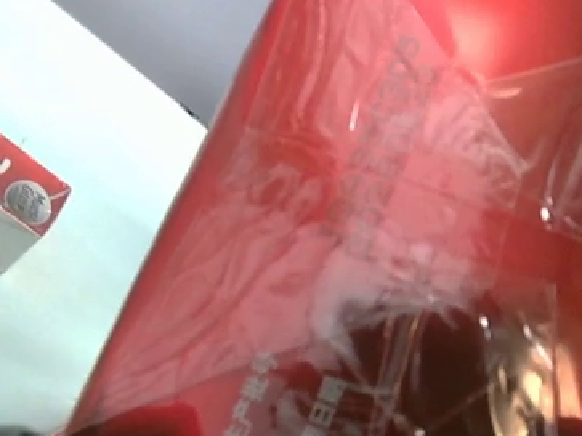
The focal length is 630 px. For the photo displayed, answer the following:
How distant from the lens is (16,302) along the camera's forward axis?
393 millimetres

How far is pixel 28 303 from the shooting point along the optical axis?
398 millimetres

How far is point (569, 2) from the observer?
8.1cm

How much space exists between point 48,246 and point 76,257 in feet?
0.066

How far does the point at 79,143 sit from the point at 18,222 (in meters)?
0.168

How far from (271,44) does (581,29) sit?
1.63 inches

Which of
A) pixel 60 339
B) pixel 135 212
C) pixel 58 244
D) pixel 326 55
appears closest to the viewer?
pixel 326 55

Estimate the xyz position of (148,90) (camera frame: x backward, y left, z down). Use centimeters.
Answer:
(-67.4, 14.4, -13.0)

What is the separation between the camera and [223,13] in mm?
720

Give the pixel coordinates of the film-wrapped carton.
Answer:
(383, 287)

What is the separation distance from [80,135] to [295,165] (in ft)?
1.623

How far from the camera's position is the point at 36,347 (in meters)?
0.384

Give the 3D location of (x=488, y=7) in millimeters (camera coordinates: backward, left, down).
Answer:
(-83, -27, -29)

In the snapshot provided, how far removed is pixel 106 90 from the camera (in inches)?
24.01

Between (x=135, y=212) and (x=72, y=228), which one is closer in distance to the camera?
(x=72, y=228)

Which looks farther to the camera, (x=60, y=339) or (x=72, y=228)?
(x=72, y=228)

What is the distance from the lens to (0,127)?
0.473 m

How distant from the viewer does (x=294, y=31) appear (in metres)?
0.085
